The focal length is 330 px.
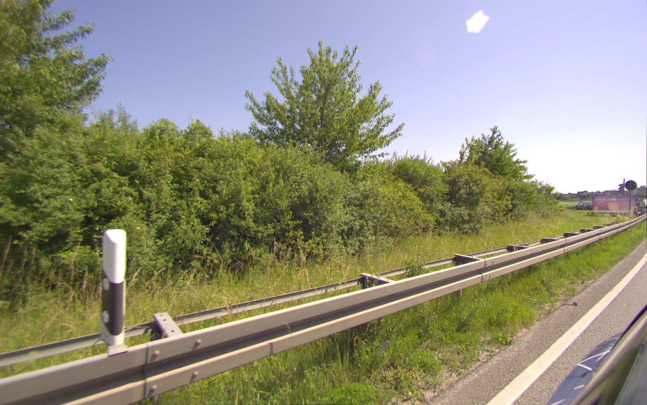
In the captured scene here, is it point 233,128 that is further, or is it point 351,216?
point 233,128

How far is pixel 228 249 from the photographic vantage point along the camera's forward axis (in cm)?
606

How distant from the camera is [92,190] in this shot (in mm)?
4807

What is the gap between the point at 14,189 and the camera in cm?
438

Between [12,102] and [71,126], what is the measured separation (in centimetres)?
115

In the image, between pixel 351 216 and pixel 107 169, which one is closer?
pixel 107 169

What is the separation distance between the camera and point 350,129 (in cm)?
1157

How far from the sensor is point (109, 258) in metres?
5.25

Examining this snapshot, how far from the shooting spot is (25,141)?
4.36 meters

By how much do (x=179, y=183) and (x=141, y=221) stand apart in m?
1.70

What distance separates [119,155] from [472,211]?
39.8ft

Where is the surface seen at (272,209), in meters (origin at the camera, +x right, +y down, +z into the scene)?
(-0.97, 0.22, 7.00)

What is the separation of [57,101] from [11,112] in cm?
71

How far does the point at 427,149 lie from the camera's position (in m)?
14.7

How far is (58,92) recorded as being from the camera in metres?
5.80

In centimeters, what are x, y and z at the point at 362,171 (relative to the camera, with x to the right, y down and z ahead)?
(157, -92, 1204)

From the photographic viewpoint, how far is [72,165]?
5.04 meters

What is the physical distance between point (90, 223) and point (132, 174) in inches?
41.8

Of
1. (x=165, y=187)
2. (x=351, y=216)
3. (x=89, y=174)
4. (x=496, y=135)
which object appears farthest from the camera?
(x=496, y=135)

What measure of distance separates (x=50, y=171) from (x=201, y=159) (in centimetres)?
247

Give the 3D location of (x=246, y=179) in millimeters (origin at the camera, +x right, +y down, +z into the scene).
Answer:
(-1380, -349, 6325)

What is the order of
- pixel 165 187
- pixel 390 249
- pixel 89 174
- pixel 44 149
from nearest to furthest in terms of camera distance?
pixel 44 149 < pixel 89 174 < pixel 165 187 < pixel 390 249

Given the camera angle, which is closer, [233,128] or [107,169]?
[107,169]
